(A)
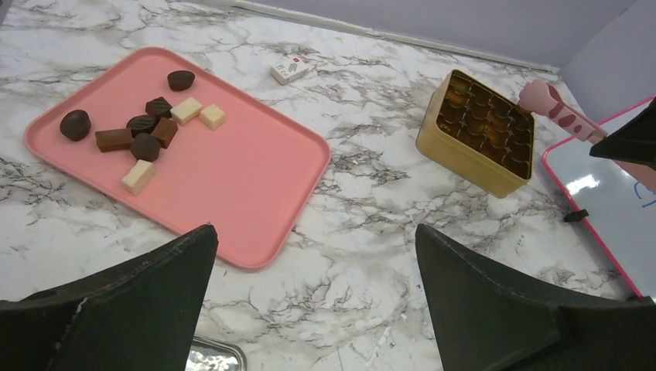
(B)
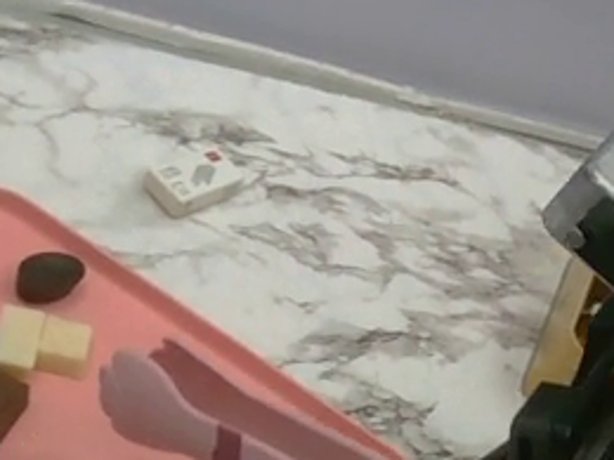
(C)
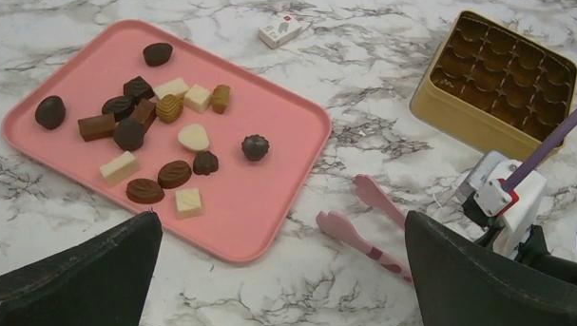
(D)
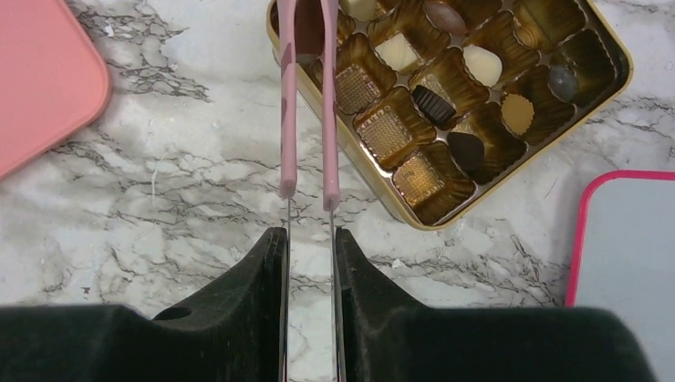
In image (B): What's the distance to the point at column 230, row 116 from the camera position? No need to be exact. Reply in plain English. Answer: The distance between the lens and the point at column 230, row 116 is 0.71 m.
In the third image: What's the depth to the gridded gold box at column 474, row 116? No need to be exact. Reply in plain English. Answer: The gridded gold box at column 474, row 116 appears at a camera distance of 0.49 m.
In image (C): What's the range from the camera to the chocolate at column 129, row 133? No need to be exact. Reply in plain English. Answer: From where the picture was taken, the chocolate at column 129, row 133 is about 0.43 m away.
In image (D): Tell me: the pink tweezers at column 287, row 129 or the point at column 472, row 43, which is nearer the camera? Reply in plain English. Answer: Looking at the pink tweezers at column 287, row 129 and the point at column 472, row 43, the camera sits closer to the pink tweezers at column 287, row 129.
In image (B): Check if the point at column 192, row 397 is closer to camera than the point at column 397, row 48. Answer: Yes
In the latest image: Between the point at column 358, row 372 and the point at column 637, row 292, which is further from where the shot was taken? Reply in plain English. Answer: Of the pair the point at column 637, row 292 and the point at column 358, row 372, the one farther out is the point at column 637, row 292.
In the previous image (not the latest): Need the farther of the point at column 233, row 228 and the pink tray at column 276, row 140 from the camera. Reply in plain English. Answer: Out of the point at column 233, row 228 and the pink tray at column 276, row 140, the one further from the camera is the pink tray at column 276, row 140.
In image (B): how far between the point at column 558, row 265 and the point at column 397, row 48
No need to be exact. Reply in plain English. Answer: The Euclidean distance from the point at column 558, row 265 to the point at column 397, row 48 measures 0.21 m.
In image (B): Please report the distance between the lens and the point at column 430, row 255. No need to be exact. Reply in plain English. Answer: The point at column 430, row 255 sits 0.69 m from the camera.
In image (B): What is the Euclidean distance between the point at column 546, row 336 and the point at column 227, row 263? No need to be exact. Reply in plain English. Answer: The estimated distance from the point at column 227, row 263 to the point at column 546, row 336 is 0.20 m.
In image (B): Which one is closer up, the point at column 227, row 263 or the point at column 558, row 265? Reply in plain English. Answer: Looking at the point at column 227, row 263 and the point at column 558, row 265, the camera sits closer to the point at column 227, row 263.
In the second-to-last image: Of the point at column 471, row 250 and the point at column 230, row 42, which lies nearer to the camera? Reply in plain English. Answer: Out of the point at column 471, row 250 and the point at column 230, row 42, closest to the camera is the point at column 471, row 250.
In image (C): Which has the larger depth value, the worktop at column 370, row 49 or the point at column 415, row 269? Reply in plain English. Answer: Of the worktop at column 370, row 49 and the point at column 415, row 269, the one farther from the camera is the worktop at column 370, row 49.
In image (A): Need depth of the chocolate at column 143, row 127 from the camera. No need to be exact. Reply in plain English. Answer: The depth of the chocolate at column 143, row 127 is 0.40 m.
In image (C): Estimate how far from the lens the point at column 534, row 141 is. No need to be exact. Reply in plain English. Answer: Relative to the camera, the point at column 534, row 141 sits at a depth of 0.47 m.
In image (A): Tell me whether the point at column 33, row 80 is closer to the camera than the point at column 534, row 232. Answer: Yes
